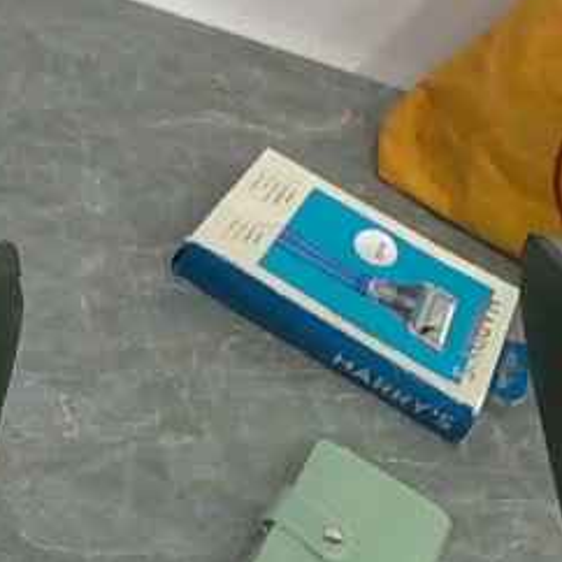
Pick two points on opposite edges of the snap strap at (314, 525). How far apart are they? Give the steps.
Physical size: about 4.0 cm
Opposite edges: (273, 506), (351, 543)
Size in the image = sqrt((351 - 273)^2 + (543 - 506)^2) = 86 px
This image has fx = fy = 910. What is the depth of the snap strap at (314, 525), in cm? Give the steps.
Distance = focal length * physical size / size in the image = 910 * 4.0 / 86 = 42.3 cm
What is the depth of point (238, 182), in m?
0.573
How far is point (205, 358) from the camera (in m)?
0.502
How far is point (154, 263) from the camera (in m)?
0.543
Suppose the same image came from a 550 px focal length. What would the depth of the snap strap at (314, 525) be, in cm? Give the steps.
Distance = focal length * physical size / size in the image = 550 * 4.0 / 86 = 25.6 cm
